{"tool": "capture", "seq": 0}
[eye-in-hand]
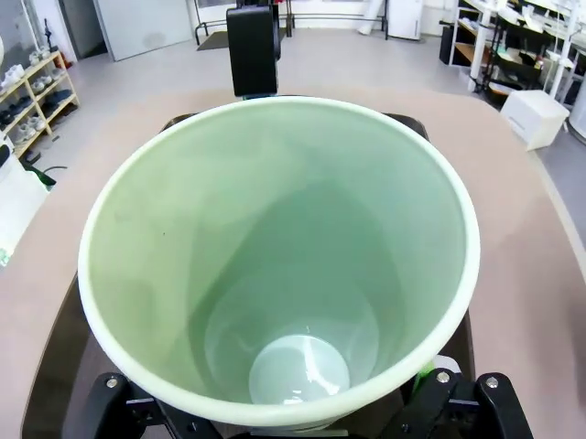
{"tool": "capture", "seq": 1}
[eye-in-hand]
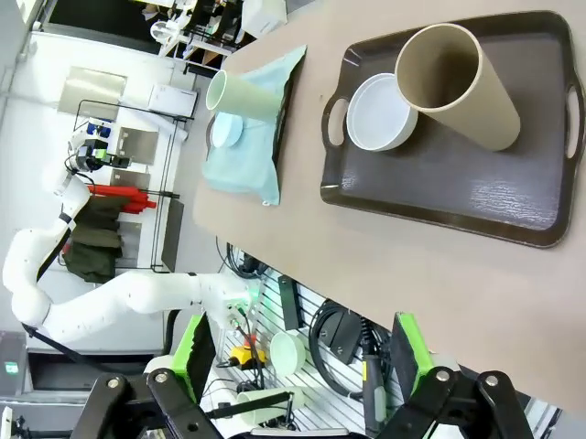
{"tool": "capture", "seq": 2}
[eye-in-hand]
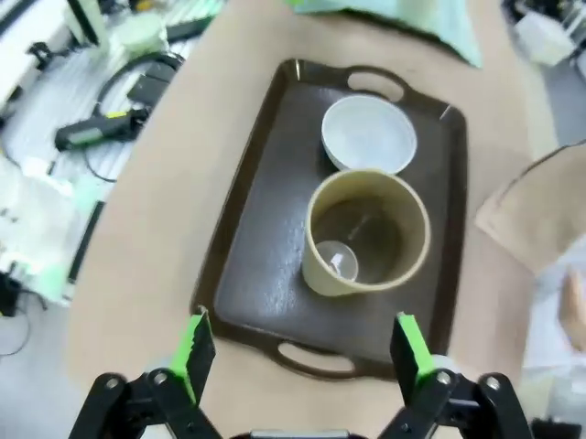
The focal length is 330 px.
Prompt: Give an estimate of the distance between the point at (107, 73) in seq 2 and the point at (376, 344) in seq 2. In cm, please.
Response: About 77 centimetres.

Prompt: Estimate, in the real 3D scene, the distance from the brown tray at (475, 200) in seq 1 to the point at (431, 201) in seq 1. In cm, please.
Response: I'd say 6 centimetres.

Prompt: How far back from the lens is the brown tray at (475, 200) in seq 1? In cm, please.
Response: About 36 centimetres.

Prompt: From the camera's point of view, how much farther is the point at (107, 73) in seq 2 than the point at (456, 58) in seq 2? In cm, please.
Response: The point at (107, 73) in seq 2 is 11 centimetres farther back.

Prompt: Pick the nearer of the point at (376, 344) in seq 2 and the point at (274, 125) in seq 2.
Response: The point at (376, 344) in seq 2, I think.

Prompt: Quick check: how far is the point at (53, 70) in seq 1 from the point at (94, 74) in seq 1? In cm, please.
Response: About 55 centimetres apart.

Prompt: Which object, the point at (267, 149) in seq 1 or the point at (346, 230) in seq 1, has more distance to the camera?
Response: The point at (267, 149) in seq 1 is the more distant one.

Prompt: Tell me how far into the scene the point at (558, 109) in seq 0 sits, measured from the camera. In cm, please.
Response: The depth is 153 centimetres.

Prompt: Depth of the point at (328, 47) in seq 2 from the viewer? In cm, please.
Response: Approximately 49 centimetres.

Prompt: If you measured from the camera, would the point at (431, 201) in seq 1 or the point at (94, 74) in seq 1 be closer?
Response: The point at (431, 201) in seq 1 is the nearer one.

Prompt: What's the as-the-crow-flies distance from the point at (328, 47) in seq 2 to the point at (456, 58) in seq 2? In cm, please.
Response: Roughly 25 centimetres in a straight line.

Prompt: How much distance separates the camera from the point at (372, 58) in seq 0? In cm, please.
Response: The point at (372, 58) in seq 0 sits about 261 centimetres away.

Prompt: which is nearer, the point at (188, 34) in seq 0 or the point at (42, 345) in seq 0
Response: The nearer one is the point at (42, 345) in seq 0.

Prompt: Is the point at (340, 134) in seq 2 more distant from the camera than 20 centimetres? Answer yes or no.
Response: Yes

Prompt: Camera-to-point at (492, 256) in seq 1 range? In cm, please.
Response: Looks like 34 centimetres.

